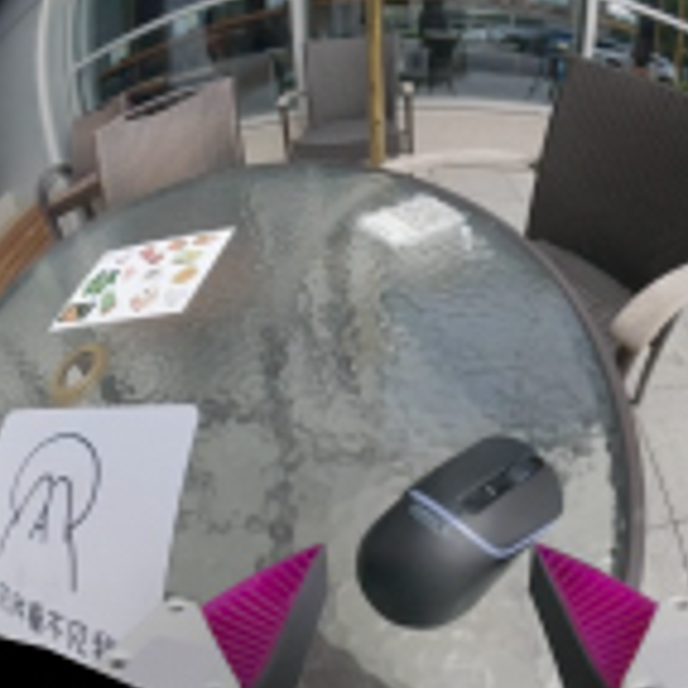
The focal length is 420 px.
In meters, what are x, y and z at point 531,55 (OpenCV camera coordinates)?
(1.117, -1.998, 2.106)

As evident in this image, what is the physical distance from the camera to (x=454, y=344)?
0.296 metres

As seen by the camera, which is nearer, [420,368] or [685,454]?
[420,368]

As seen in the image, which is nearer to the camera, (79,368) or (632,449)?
(632,449)

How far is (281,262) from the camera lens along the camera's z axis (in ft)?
1.333

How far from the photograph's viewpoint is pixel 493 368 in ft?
0.902

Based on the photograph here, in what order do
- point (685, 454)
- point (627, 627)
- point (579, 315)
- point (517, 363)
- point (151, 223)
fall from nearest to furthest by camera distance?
point (627, 627) < point (517, 363) < point (579, 315) < point (151, 223) < point (685, 454)

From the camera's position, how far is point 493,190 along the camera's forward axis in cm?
225.1

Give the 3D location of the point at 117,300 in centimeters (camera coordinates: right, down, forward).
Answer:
(-25.3, -5.3, 41.5)

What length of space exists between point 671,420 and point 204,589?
1.383 m

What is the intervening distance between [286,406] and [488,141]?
108.33 inches

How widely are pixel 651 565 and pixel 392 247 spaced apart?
1.015 m

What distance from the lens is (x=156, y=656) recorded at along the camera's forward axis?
7.1 centimetres

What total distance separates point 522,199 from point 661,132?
159.0cm

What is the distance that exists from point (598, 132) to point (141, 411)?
1.016m

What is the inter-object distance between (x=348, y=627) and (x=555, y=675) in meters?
0.105

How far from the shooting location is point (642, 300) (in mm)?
431

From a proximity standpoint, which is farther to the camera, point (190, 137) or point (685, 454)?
point (190, 137)

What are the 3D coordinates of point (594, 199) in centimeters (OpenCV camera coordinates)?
(57.1, -36.3, 83.0)

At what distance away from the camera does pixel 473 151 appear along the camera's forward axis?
887mm

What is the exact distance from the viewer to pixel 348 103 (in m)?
2.112

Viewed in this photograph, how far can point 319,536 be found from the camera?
0.682 ft

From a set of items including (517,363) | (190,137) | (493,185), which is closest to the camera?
(517,363)
